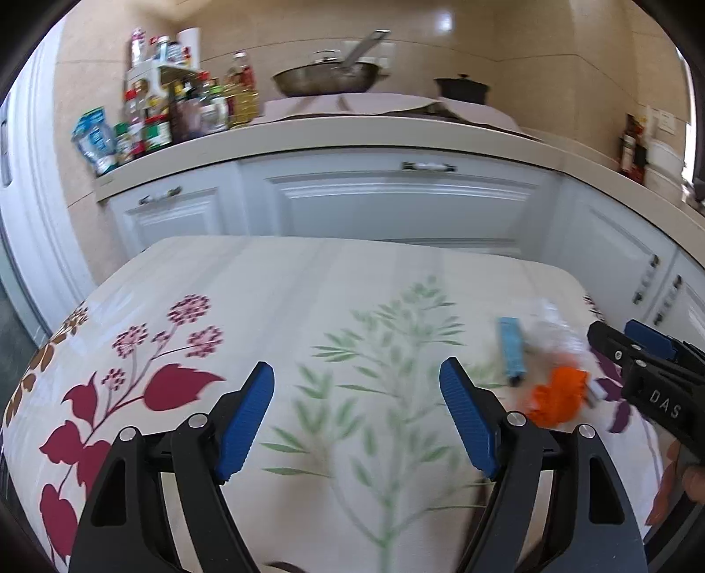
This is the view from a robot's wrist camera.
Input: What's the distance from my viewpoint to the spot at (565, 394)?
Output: 5.3 inches
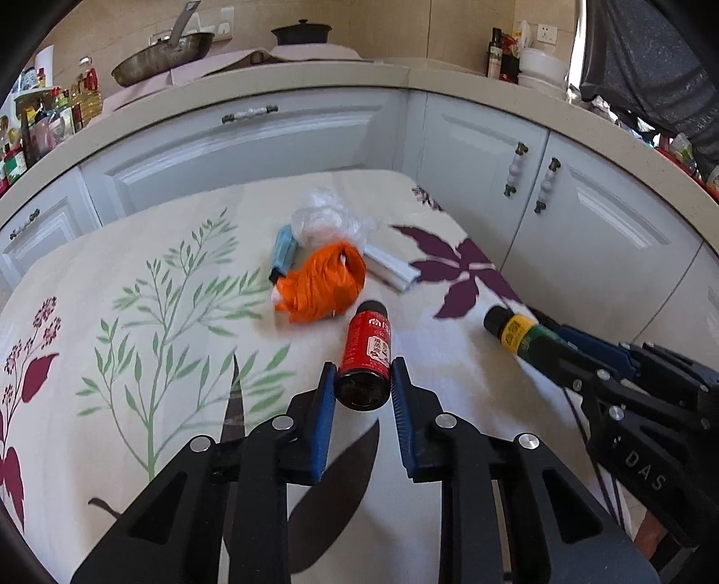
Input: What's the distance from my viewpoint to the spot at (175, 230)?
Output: 9.9 inches
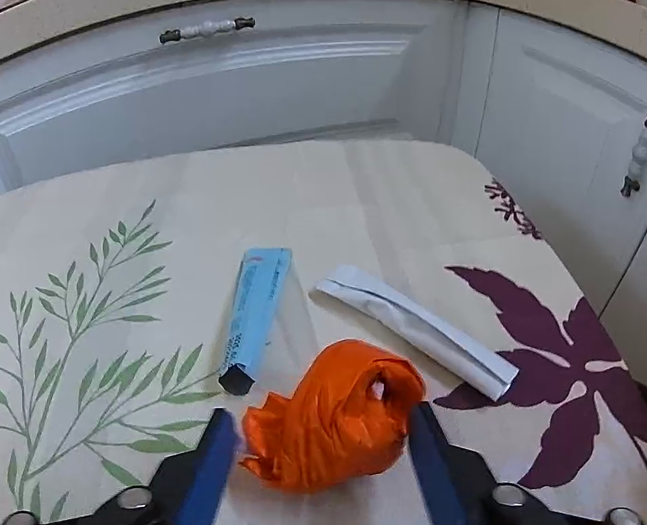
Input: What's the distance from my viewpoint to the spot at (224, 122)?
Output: 21.3 inches
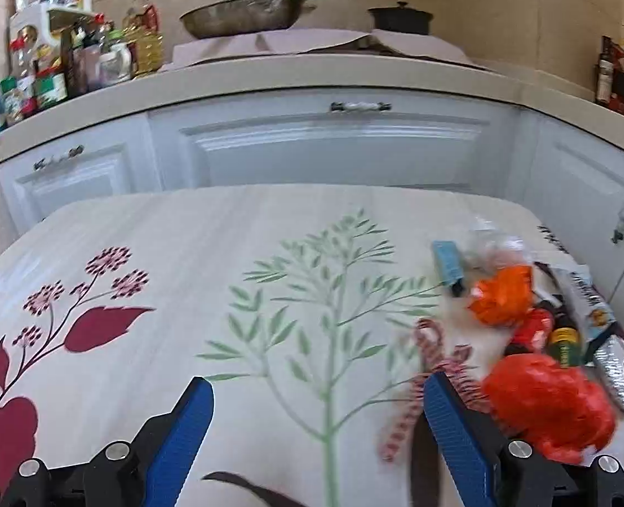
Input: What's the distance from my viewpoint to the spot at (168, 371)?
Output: 7.7 inches
